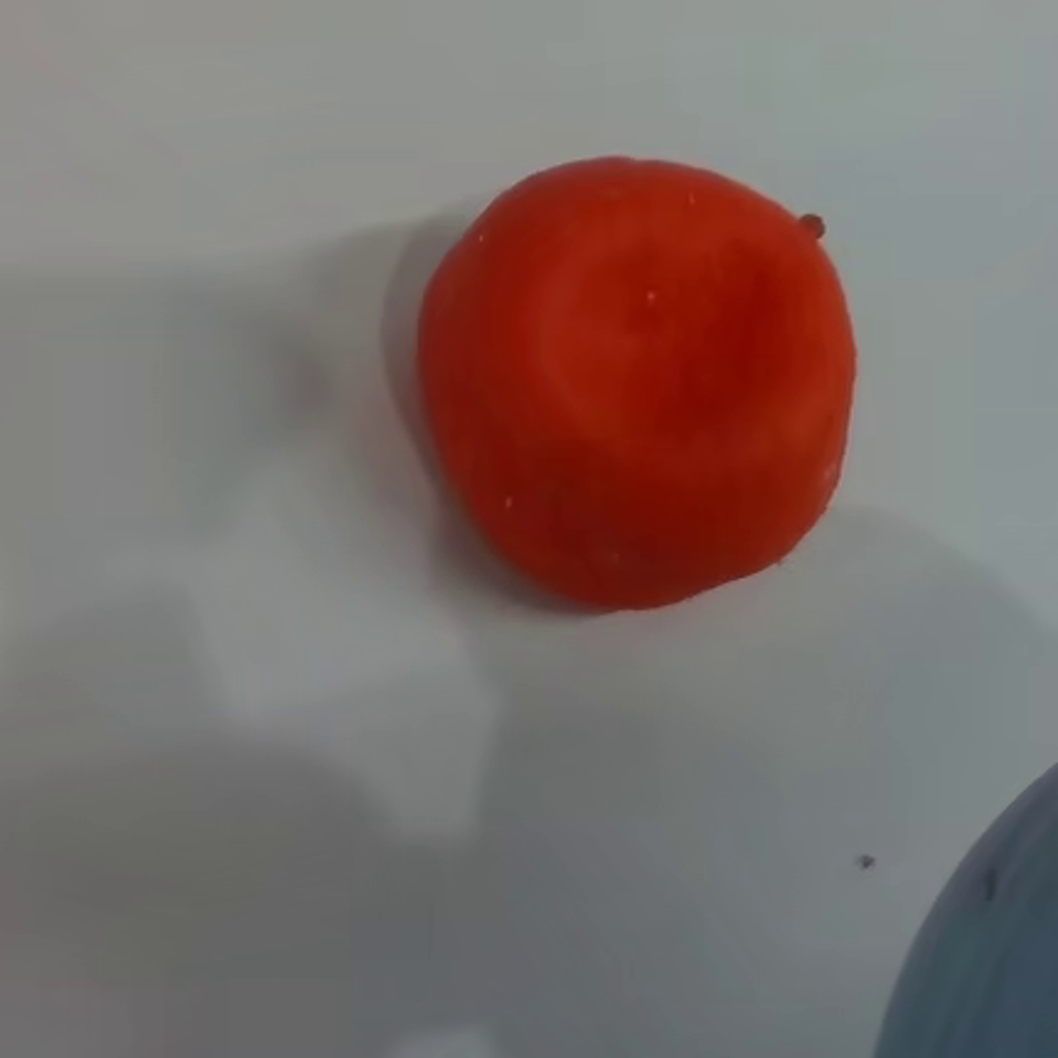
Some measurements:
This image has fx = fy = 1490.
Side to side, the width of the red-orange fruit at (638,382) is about 7.7 centimetres.
